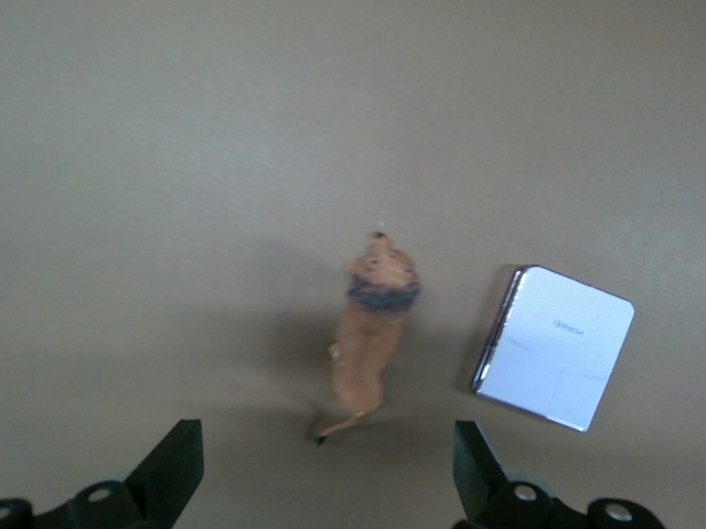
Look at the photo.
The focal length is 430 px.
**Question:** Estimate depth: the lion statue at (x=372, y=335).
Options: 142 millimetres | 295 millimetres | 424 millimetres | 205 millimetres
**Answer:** 205 millimetres

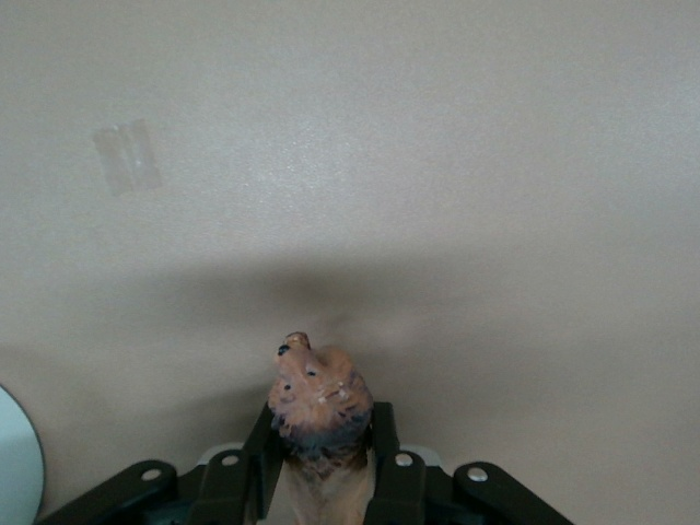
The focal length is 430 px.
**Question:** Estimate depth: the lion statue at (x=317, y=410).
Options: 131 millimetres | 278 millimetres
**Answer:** 131 millimetres

